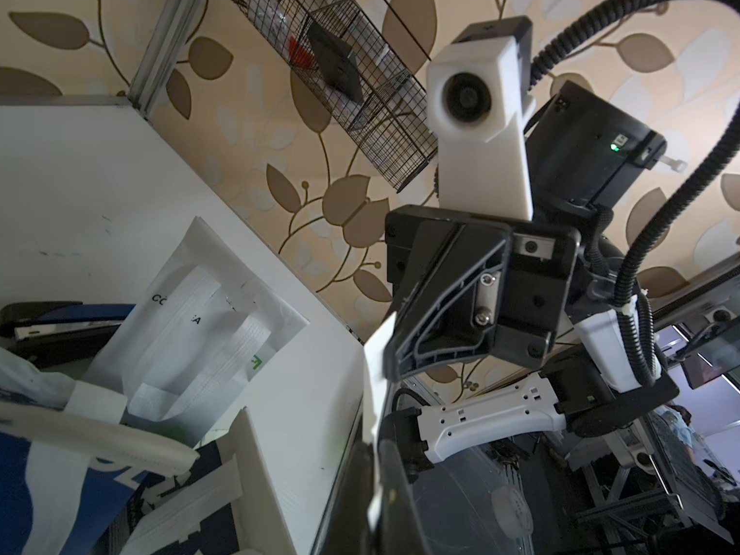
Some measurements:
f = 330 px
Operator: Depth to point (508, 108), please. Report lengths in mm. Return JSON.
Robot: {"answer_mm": 150}
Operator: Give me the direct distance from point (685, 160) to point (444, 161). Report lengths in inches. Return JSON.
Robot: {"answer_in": 24.1}
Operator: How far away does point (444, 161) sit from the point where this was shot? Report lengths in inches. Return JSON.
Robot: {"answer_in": 7.5}
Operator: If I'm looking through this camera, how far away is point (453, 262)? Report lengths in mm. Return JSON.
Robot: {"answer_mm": 165}
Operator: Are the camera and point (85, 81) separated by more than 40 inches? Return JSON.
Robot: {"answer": false}
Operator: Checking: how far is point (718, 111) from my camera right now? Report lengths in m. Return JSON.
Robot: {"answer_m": 0.502}
